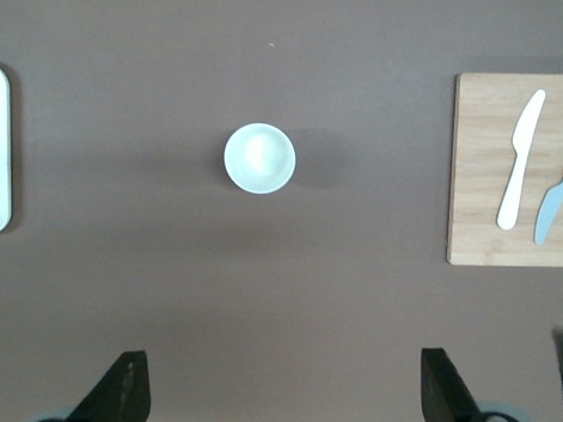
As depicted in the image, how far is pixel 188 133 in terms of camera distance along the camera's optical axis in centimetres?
58.6

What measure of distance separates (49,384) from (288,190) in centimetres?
42.2

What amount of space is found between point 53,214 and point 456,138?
52.1 centimetres

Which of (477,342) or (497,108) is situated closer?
(497,108)

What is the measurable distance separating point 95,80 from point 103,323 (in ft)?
1.037

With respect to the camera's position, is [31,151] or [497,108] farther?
[31,151]

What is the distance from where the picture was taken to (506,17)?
20.84 inches

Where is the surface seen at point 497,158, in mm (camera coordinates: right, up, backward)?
(265, 64, -546)

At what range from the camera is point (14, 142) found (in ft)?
1.984

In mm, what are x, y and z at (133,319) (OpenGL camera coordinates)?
(-195, -143, -635)

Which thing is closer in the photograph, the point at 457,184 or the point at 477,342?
the point at 457,184

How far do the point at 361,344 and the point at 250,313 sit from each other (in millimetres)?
153

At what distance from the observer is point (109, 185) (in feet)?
1.987

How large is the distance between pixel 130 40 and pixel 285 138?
228mm

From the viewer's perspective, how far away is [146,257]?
0.618m

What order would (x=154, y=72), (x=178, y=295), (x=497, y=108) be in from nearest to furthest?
1. (x=497, y=108)
2. (x=154, y=72)
3. (x=178, y=295)

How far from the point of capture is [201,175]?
1.949 ft

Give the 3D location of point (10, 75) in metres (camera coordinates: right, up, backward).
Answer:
(-0.338, 0.169, -0.590)

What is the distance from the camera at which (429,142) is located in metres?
0.564

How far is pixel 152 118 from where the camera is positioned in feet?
1.923

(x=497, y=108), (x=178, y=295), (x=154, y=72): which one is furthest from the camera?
(x=178, y=295)

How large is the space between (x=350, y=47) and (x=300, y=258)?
0.896ft

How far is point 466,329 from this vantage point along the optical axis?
601 millimetres
